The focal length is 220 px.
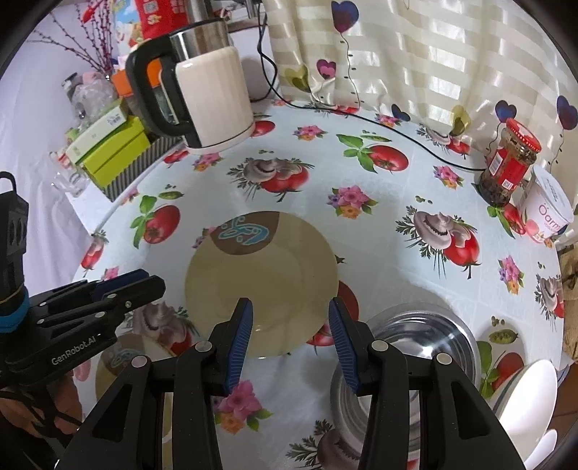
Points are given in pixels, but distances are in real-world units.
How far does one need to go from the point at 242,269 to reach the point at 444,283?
21.3 cm

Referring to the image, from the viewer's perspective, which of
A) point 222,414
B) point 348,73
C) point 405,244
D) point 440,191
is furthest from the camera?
point 348,73

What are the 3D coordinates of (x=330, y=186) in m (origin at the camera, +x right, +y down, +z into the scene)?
(0.054, -0.076, 0.275)

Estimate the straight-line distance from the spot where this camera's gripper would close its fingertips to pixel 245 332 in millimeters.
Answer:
37

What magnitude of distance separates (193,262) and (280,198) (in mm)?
130

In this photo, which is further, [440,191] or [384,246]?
[440,191]

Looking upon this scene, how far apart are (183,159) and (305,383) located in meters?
0.396

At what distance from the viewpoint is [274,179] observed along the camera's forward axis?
11.52 inches

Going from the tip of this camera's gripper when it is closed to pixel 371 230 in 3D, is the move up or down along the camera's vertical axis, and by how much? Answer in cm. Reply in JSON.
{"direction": "up", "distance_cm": 5.3}

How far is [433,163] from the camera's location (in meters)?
0.286

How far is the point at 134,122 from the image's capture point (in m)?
0.318

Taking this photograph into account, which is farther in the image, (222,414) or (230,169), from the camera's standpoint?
(230,169)

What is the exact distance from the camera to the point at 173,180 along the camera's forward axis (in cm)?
32.8

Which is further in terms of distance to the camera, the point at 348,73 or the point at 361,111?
the point at 361,111

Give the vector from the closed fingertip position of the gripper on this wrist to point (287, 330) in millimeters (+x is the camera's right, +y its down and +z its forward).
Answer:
(-2, 35, 49)

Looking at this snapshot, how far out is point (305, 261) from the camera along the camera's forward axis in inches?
8.30

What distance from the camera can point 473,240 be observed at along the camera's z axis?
0.685 ft

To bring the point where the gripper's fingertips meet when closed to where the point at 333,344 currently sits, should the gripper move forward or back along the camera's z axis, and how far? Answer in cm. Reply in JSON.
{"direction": "forward", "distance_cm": 4.9}

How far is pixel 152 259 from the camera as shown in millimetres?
250

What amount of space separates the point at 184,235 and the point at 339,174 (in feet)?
0.720

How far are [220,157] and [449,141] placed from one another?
431mm

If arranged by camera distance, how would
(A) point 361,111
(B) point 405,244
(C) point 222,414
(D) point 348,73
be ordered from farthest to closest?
1. (A) point 361,111
2. (D) point 348,73
3. (B) point 405,244
4. (C) point 222,414

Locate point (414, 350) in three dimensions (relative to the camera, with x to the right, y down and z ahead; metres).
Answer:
(0.107, 0.089, 0.151)

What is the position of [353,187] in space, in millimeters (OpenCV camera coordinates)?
(83, -75, 270)

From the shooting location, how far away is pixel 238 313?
10.1cm

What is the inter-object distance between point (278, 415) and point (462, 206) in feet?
1.097

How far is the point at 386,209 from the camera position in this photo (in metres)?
0.246
